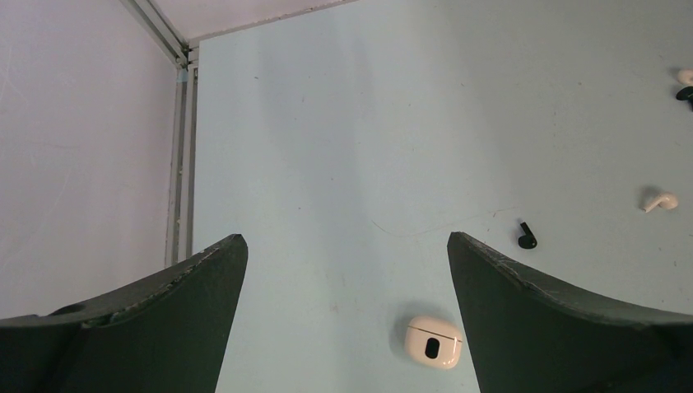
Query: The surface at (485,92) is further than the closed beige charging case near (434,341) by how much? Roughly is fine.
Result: ~5in
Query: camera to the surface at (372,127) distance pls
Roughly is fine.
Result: ~19in
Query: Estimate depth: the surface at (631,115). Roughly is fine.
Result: ~16in
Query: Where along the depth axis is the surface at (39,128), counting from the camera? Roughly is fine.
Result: ~14in
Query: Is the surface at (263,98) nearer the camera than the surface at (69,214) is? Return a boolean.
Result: False
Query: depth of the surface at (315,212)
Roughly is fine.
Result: ~17in
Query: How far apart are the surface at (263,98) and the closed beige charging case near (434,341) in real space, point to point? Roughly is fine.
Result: ~16in
